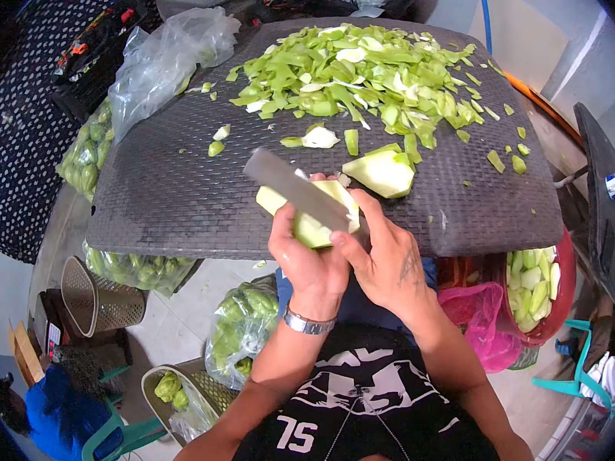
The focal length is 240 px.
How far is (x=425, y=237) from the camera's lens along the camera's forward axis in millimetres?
349

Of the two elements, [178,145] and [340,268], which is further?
[178,145]

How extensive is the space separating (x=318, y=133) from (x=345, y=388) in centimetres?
42.2

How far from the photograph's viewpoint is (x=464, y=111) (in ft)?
1.26

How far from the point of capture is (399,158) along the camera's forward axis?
1.146ft

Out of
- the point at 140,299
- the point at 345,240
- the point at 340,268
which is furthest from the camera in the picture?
the point at 140,299

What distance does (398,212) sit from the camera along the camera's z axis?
363mm

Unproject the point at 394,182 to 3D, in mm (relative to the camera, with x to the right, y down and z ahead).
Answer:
(132, -73, 339)

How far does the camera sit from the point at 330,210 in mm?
257

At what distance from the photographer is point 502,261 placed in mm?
467

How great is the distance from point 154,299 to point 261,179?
48.46 inches

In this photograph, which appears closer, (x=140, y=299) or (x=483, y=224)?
(x=483, y=224)

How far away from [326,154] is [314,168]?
0.04 metres

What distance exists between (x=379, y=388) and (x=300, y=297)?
190 mm

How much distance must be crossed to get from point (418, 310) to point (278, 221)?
0.20 metres

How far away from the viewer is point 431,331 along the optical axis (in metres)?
0.25

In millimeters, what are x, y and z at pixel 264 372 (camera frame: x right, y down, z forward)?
(-63, 206, 298)

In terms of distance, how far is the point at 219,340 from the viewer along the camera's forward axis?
590 mm

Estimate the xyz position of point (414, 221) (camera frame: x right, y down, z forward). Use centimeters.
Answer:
(17.3, -1.4, 35.5)

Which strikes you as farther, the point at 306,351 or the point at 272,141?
the point at 272,141

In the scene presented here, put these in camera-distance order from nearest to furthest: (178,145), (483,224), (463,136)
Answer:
(483,224) < (463,136) < (178,145)

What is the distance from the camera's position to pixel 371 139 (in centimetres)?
40.0

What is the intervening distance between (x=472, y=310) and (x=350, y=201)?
627 millimetres
